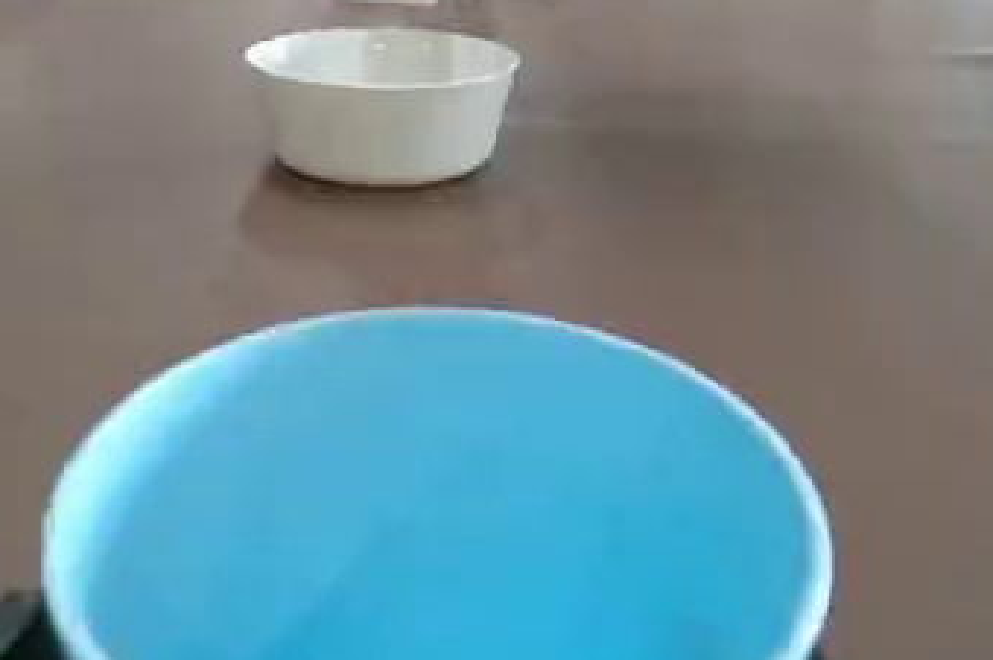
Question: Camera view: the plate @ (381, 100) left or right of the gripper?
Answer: Left.

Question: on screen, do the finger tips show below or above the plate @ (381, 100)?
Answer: Below.

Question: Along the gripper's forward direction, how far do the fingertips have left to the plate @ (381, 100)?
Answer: 299 millimeters.

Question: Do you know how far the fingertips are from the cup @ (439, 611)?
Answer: 5 millimeters.

